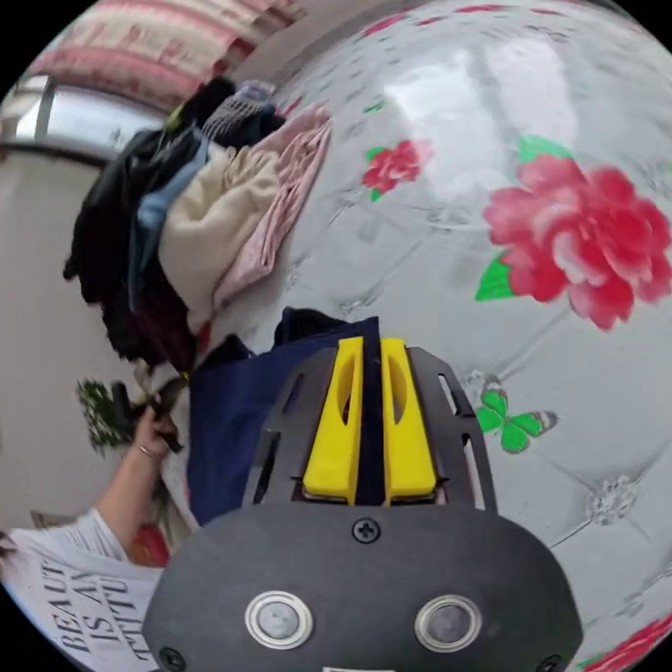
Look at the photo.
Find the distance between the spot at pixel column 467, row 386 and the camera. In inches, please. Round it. 6 inches
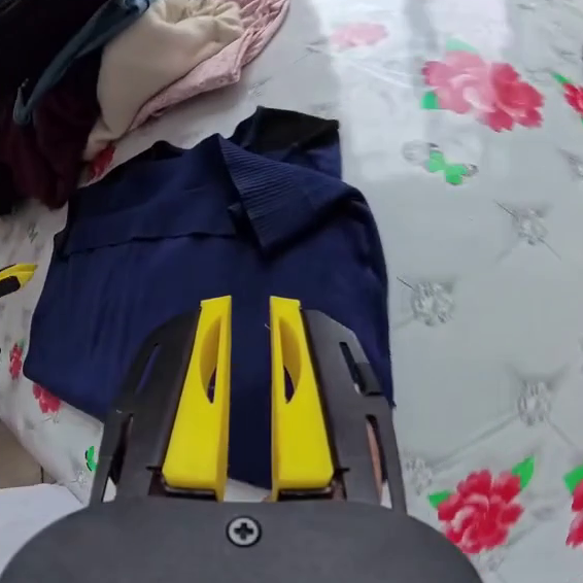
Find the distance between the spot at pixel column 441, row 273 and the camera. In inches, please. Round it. 11 inches
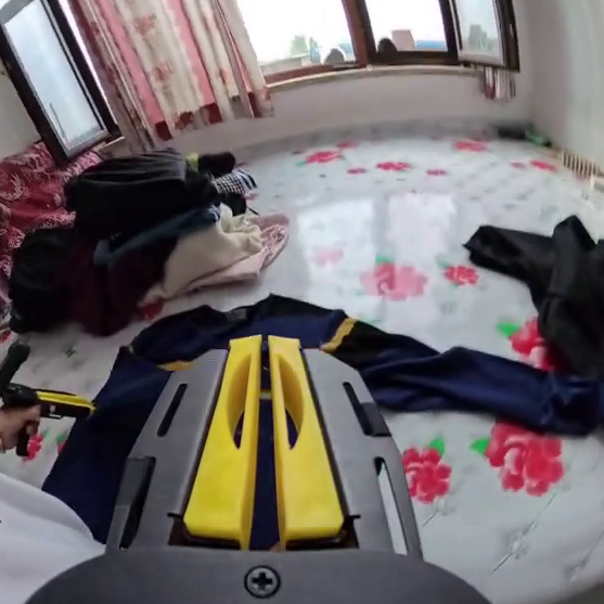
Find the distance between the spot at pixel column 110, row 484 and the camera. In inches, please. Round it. 17 inches
